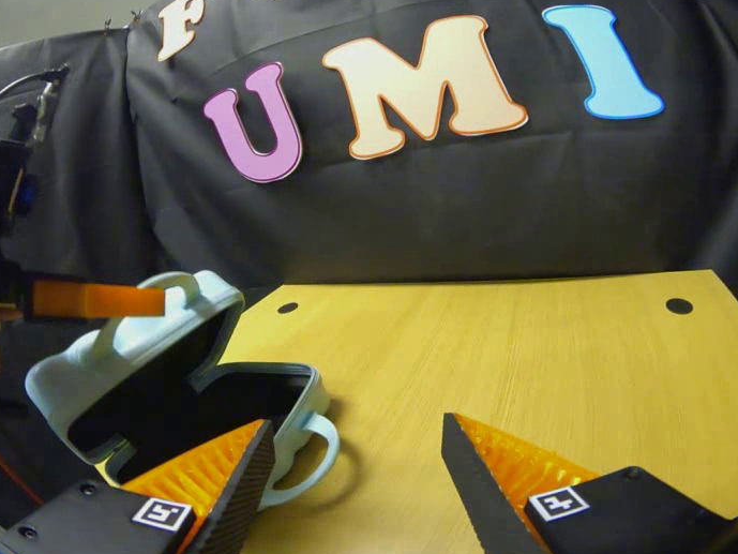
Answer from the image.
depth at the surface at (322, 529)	11.1 inches
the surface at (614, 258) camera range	23.2 inches
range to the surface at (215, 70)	26.4 inches
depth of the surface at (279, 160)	28.9 inches
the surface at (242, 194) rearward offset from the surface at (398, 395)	13.4 inches
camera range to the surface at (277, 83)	25.2 inches
